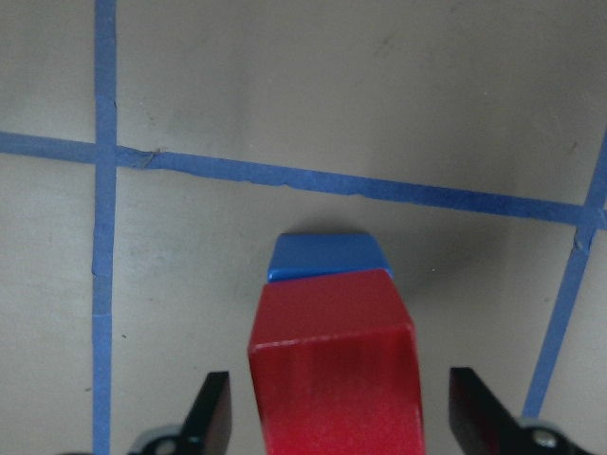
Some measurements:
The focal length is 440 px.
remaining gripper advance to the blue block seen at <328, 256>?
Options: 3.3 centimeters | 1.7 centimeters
3.3 centimeters
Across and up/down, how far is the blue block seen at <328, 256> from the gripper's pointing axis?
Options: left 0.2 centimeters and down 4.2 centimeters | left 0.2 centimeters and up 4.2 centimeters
left 0.2 centimeters and up 4.2 centimeters
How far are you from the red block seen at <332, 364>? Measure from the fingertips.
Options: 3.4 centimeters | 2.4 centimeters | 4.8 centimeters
3.4 centimeters
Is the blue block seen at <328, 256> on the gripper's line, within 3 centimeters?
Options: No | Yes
No
